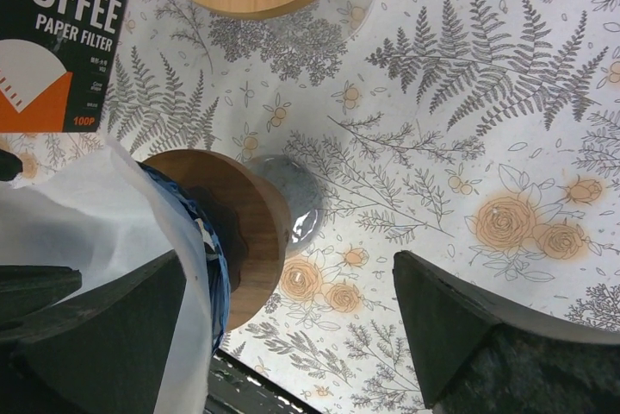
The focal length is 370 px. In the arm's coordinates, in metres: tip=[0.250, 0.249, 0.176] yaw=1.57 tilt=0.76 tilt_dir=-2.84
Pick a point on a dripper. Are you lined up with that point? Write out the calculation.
Dripper: at (215, 259)
Spot straight below the gripper: (347, 201)
Offset right in the picture ~ -0.023 m
Offset up in the picture ~ 0.002 m
Picture right, in the arm's axes = (cos(yaw), sin(yaw)) = (cos(1.57), sin(1.57)) = (0.001, 1.000)
Picture up, in the arm's axes = (-sin(yaw), cos(yaw)) = (-1.000, 0.001)
Move = offset right * picture right + offset up * picture up = -0.023 * (0.001, 1.000) + 0.002 * (-1.000, 0.001) = (-0.002, -0.023) m
Goal = tip + move = (0.250, 0.249) + (-0.002, -0.023) = (0.248, 0.226) m
Distance to move = sqrt((-0.002)**2 + (-0.023)**2) = 0.023 m
Lined up (within 0.02 m)? 0.023 >= 0.02, so no
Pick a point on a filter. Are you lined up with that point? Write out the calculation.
Filter: at (69, 224)
Spot straight below the gripper: (347, 201)
Offset right in the picture ~ -0.078 m
Offset up in the picture ~ 0.015 m, ignoring height (the point only appears below the landing spot because of the viewpoint)
Picture right, in the arm's axes = (cos(yaw), sin(yaw)) = (cos(1.57), sin(1.57)) = (0.001, 1.000)
Picture up, in the arm's axes = (-sin(yaw), cos(yaw)) = (-1.000, 0.001)
Move = offset right * picture right + offset up * picture up = -0.078 * (0.001, 1.000) + 0.015 * (-1.000, 0.001) = (-0.015, -0.078) m
Goal = tip + move = (0.250, 0.249) + (-0.015, -0.078) = (0.235, 0.171) m
Distance to move = sqrt((-0.015)**2 + (-0.078)**2) = 0.079 m
Lined up (within 0.02 m)? 0.079 >= 0.02, so no
